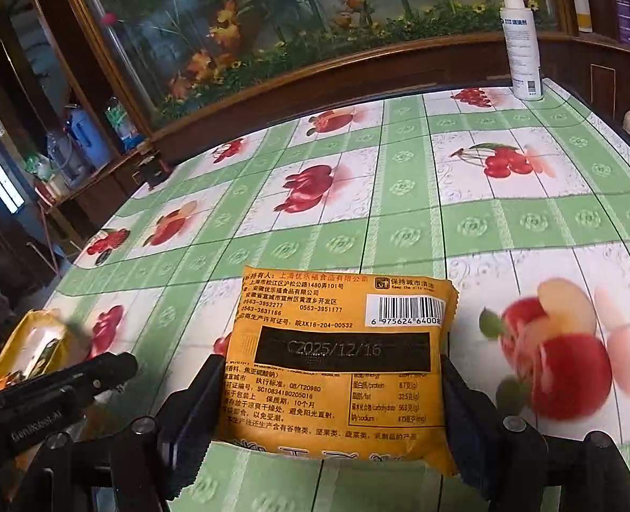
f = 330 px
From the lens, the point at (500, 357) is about 0.144 m away.
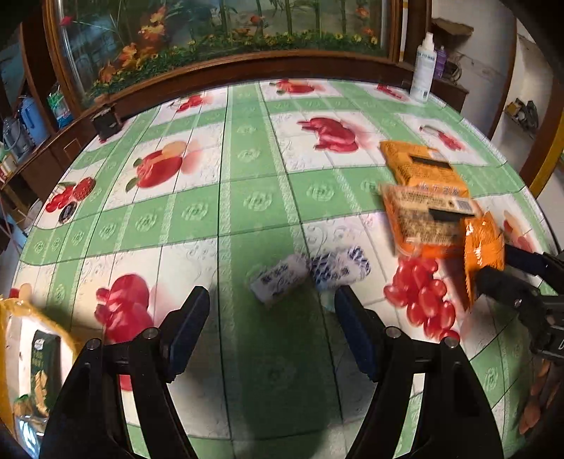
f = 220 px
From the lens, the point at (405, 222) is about 0.124 m away.
